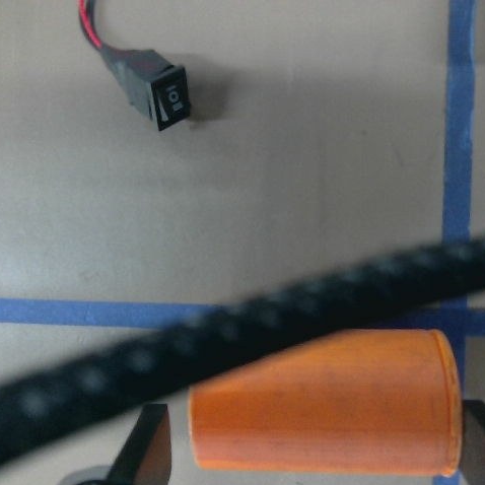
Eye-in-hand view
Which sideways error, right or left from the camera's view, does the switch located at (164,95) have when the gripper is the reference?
left
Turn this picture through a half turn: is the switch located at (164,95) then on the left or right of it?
right
